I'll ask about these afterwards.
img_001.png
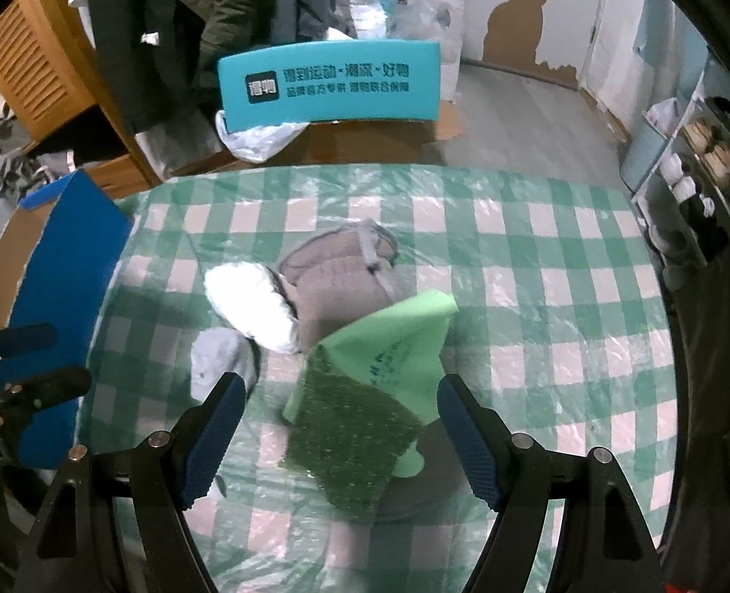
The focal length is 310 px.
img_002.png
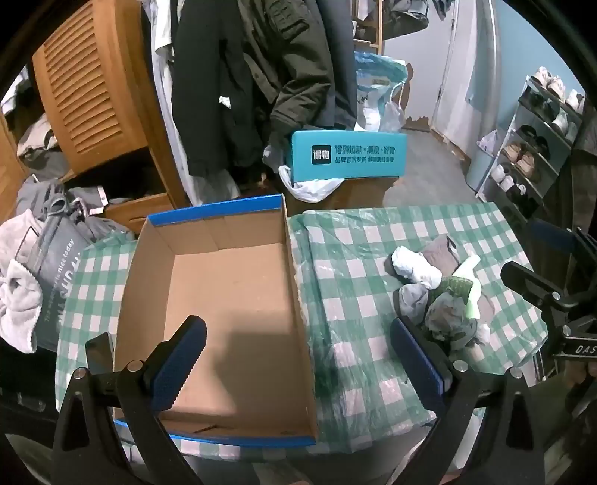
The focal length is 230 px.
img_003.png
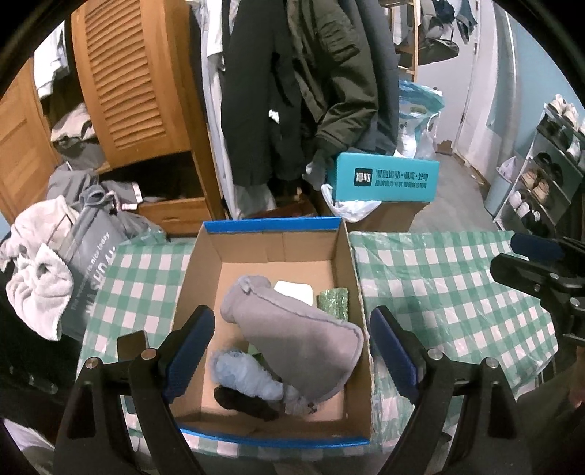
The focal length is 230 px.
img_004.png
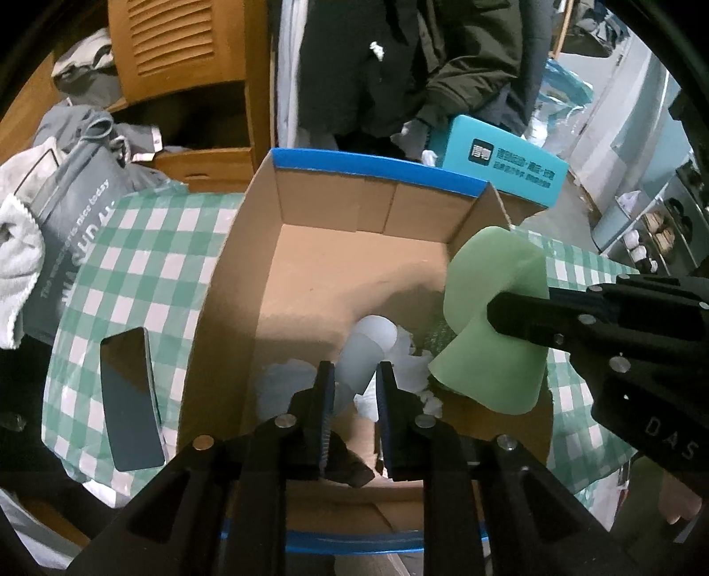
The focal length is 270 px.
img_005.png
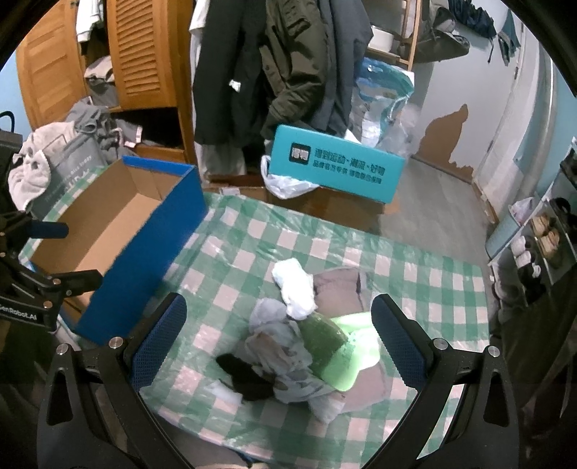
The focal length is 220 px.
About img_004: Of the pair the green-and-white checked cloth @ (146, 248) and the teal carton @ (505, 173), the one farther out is the teal carton.
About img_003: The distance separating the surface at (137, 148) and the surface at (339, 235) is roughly 73 cm.
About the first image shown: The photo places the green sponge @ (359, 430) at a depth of 15 cm.
